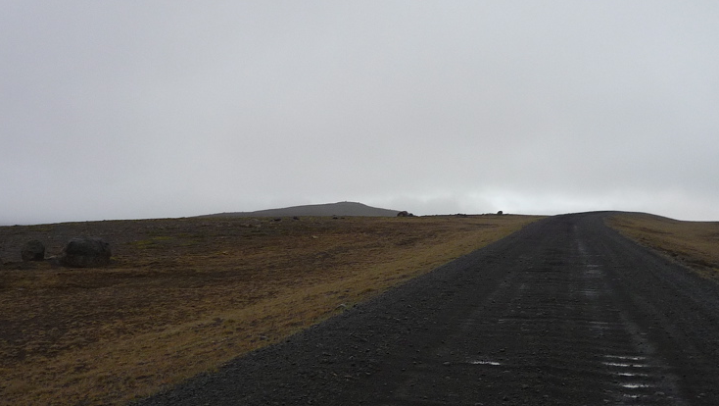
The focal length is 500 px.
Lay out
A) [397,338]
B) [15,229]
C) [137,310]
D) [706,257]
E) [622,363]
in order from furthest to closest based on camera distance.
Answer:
[15,229] > [706,257] > [137,310] > [397,338] > [622,363]

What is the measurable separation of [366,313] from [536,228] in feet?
108

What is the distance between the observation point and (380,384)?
22.0 ft

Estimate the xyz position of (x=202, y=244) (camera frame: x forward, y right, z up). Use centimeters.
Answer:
(3913, -1215, -331)

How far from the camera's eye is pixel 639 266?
17.9 metres

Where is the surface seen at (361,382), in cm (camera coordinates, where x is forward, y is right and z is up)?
(680, 4, -248)

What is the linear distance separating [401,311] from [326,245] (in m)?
28.2

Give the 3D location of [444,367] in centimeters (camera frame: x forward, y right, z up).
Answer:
(739, 127, -246)

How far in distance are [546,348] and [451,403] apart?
293 cm

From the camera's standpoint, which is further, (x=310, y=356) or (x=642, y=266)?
(x=642, y=266)

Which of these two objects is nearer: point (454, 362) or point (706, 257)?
point (454, 362)

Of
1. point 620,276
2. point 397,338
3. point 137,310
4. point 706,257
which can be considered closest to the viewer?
point 397,338

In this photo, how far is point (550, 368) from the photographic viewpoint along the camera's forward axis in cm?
717

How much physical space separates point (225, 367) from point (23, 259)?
2746cm

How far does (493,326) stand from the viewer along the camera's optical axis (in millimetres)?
9742

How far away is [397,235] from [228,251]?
14788 millimetres

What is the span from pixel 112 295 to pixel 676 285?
20999mm

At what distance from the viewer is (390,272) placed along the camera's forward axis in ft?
65.7

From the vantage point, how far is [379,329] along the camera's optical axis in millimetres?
9500

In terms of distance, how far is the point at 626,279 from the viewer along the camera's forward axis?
49.7 feet

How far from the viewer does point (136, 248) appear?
119 feet

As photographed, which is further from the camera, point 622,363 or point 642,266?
point 642,266

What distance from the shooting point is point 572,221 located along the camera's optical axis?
52934 mm
